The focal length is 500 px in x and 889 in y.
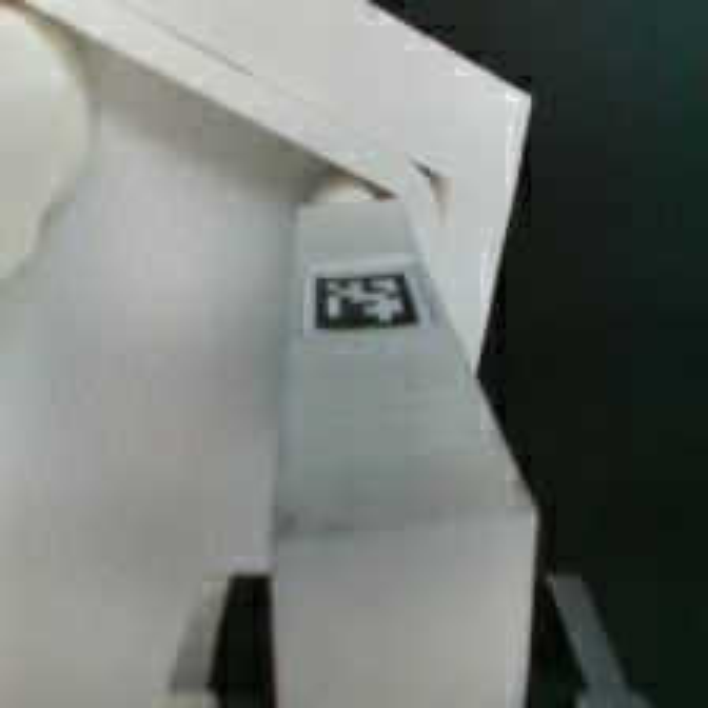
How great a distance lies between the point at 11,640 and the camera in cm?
19.4

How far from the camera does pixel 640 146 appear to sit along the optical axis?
0.193 meters

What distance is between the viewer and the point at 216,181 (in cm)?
17.4

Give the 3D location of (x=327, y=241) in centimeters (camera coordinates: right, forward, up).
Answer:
(-0.8, 13.0, 1.6)

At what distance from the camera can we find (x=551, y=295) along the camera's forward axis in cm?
19.8

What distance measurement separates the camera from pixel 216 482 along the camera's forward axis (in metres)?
0.194

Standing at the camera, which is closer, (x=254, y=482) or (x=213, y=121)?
(x=213, y=121)

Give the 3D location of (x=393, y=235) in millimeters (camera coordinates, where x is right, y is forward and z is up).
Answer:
(9, 131, 17)

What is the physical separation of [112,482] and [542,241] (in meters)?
0.172

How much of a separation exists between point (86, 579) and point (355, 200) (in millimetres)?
134

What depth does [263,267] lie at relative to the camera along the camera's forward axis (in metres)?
0.181

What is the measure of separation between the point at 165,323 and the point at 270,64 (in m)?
0.071

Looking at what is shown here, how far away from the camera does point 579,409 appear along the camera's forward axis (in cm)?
20.9

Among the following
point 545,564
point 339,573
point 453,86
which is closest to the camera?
point 339,573

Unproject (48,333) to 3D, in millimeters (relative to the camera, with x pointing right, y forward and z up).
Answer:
(-109, 177, 3)

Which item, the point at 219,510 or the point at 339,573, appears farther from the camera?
the point at 219,510

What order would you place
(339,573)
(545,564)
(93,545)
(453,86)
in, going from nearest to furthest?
(339,573)
(453,86)
(93,545)
(545,564)

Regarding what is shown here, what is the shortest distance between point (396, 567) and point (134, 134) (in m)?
0.142

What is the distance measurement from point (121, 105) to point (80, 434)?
7.0 cm

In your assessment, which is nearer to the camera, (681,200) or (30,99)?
(30,99)

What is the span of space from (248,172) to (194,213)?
0.81 inches

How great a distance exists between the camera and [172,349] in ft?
0.600

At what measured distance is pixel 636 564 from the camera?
0.225 meters
